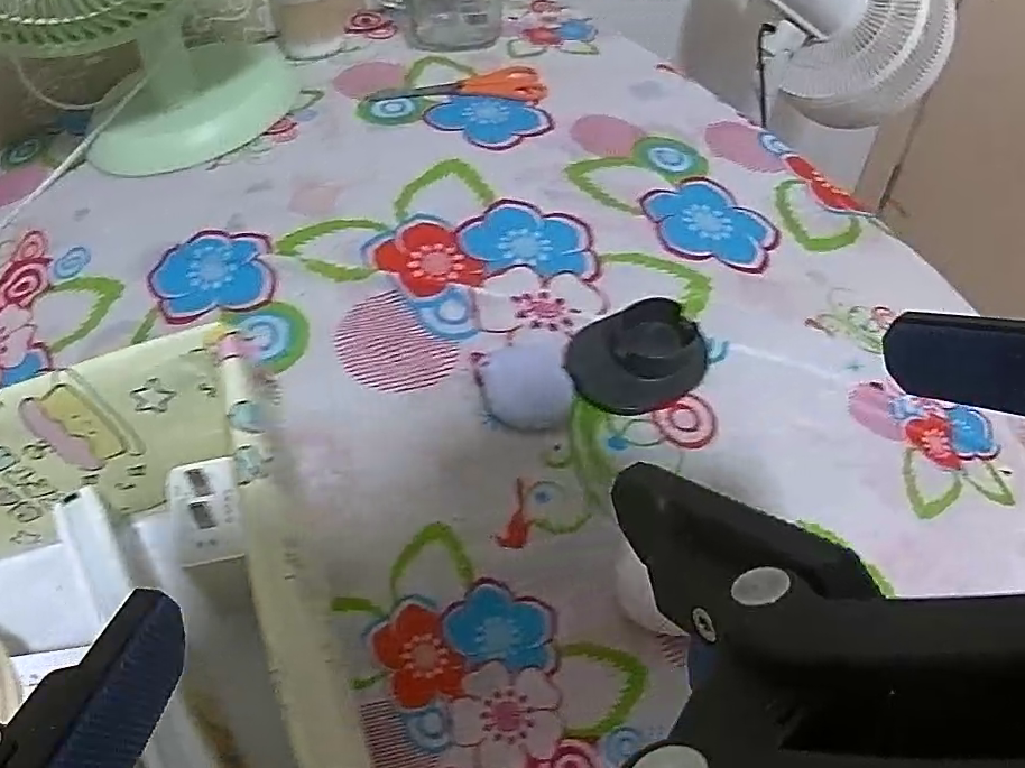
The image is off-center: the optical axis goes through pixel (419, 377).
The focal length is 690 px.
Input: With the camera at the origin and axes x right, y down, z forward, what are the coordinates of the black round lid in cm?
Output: (9.2, -2.5, 29.6)
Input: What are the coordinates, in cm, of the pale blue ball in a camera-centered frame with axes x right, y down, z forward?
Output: (4.1, -1.1, 29.8)
